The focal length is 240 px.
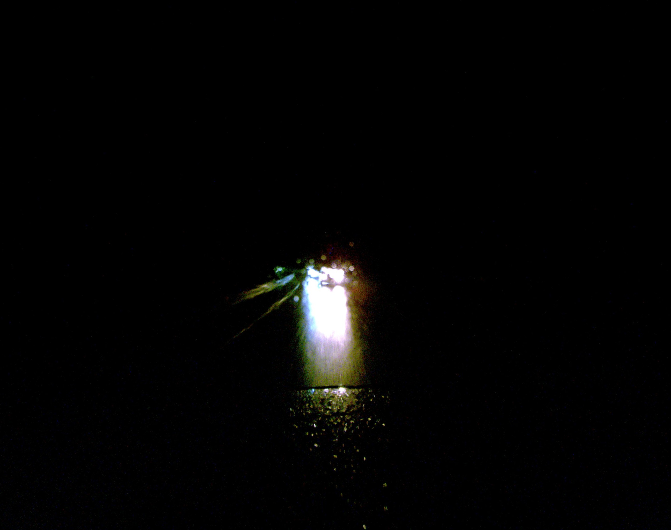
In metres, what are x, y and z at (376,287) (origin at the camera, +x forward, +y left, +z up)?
(16.18, -2.74, -1.38)

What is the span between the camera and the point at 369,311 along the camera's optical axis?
8.34 metres

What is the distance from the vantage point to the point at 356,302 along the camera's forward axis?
1056 cm

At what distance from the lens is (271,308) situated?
30.5 feet

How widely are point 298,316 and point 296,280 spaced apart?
717 inches

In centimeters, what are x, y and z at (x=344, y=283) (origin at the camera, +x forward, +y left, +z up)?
(2088, -72, -137)

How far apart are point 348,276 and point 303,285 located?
398 inches

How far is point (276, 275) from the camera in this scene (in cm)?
2684

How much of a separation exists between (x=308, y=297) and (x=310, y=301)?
1367 millimetres

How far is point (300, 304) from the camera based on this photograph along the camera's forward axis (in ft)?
33.7

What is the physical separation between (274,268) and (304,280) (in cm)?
382

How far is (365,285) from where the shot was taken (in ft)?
59.5

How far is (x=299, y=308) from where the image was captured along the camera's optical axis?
30.4 ft

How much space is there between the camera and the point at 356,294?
43.4 ft

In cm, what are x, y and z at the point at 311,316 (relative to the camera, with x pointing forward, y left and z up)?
(790, 84, -162)

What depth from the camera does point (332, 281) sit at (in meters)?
19.1
